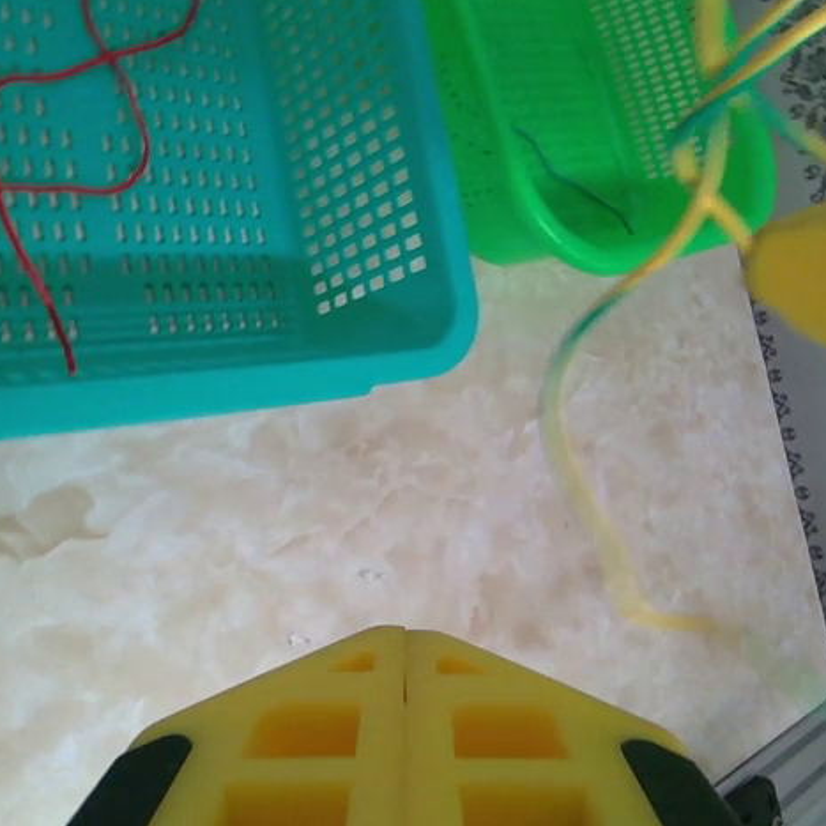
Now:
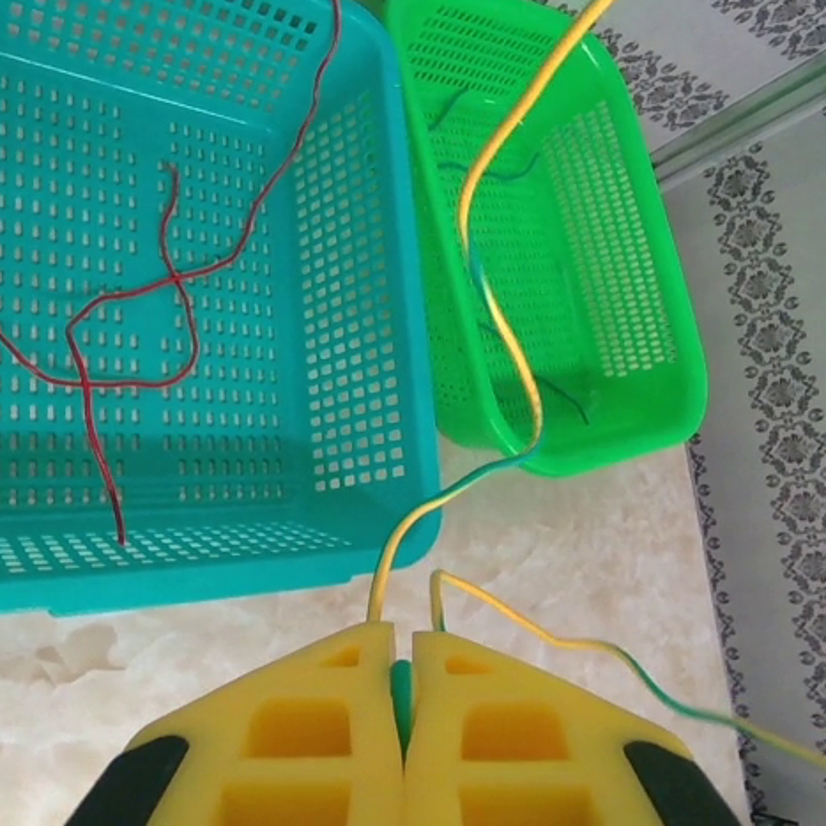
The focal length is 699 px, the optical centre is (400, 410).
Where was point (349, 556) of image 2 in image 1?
[366, 361]
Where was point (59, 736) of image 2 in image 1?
[36, 619]
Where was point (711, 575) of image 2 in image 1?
[776, 409]
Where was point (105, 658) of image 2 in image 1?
[82, 526]
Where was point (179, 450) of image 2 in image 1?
[142, 272]
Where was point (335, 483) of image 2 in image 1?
[341, 299]
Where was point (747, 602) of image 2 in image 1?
[816, 435]
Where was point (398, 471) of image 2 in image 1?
[418, 264]
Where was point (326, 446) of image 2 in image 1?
[325, 257]
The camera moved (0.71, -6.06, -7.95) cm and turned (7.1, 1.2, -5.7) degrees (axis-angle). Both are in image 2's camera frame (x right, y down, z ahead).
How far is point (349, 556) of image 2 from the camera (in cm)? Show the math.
Match in image 1: (366, 361)
Lens distortion: small
With the camera's turn undone = (366, 361) rotated by (-7.1, -1.2, 5.7) degrees = (352, 444)
Disparity in y = 444 − 556 = -112 px
Pixels from centre = 444 − 410 = 34 px
Depth = (focal length × move down − pixels from centre × move ahead) / disparity = (699 × (-6.06) − 34 × (-7.95)) / (-112) = (-4235.94 − (-270.3)) / (-112) = -3965.64 / (-112) = 35.4 cm
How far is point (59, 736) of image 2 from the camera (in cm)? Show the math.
Match in image 1: (36, 619)
Lens distortion: small
With the camera's turn undone = (36, 619) rotated by (-7.1, -1.2, 5.7) degrees = (-24, 680)
Disparity in x = -24 − 59 = -83 px
Pixels from centre = -24 − 400 = -424 px
Depth = (focal length × move right − pixels from centre × move ahead) / disparity = (699 × 0.71 − (-424) × (-7.95)) / (-83) = (496.29 − 3370.8) / (-83) = -2874.51 / (-83) = 34.6 cm
